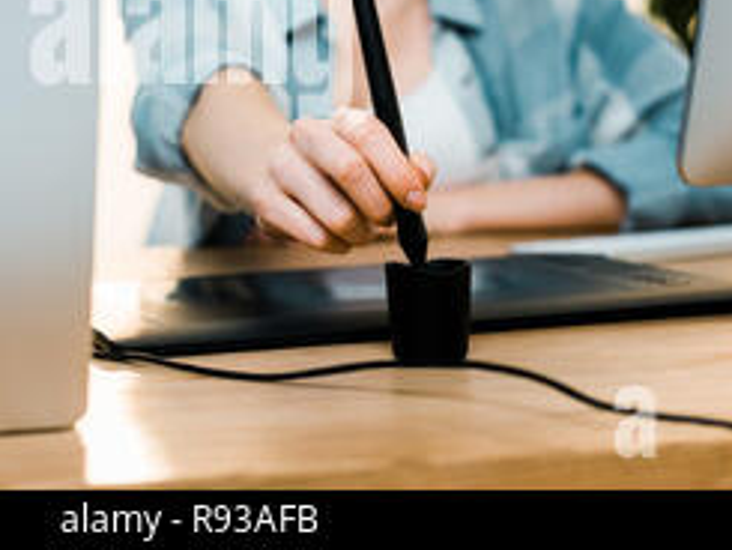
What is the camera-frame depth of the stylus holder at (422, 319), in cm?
69.8
